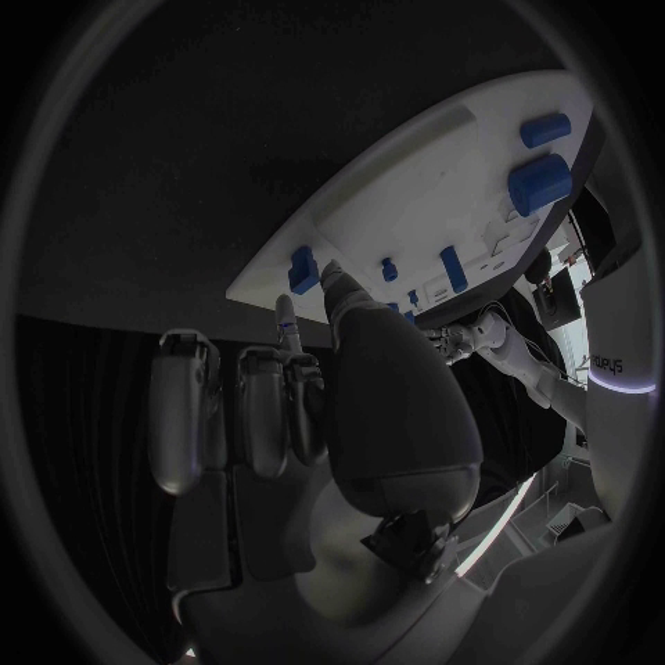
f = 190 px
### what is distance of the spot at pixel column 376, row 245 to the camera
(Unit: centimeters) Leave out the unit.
13.5

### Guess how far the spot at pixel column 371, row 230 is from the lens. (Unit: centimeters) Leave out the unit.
11.9

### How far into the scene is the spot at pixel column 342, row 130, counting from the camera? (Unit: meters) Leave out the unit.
0.077

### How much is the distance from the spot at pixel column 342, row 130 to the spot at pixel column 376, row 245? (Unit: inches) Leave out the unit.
2.9

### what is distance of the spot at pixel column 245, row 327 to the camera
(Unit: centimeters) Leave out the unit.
24.8

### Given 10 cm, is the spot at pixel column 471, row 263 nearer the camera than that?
no

